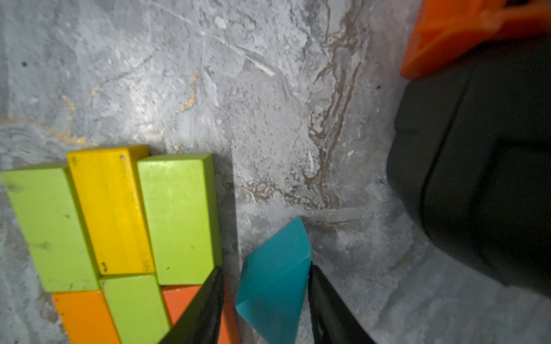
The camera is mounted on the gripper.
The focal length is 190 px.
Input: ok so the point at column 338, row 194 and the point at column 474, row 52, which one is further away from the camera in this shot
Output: The point at column 338, row 194.
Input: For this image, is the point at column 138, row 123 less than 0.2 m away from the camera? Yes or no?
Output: Yes.
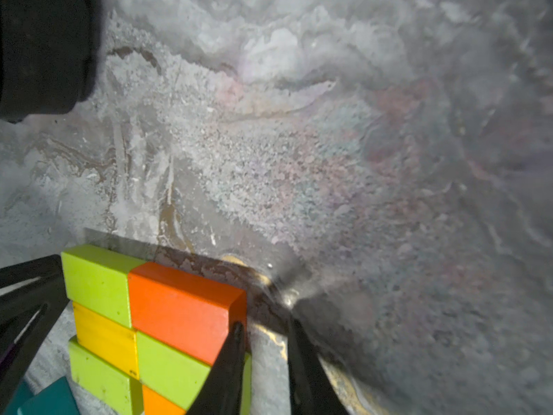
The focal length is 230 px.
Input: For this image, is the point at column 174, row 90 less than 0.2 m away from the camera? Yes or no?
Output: Yes.
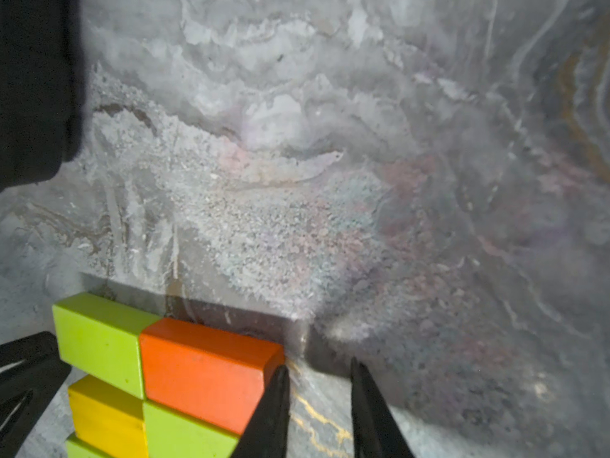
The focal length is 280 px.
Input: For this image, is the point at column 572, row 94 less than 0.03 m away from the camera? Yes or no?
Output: No.
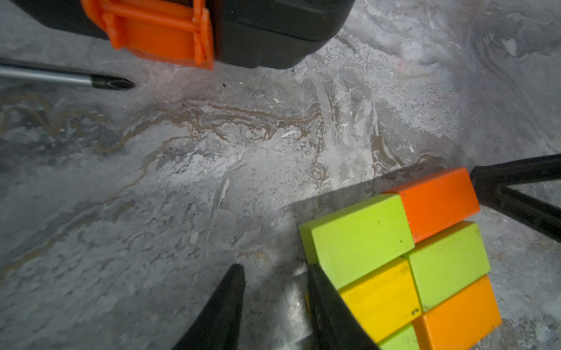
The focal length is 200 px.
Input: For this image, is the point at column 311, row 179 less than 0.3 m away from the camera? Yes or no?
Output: Yes.
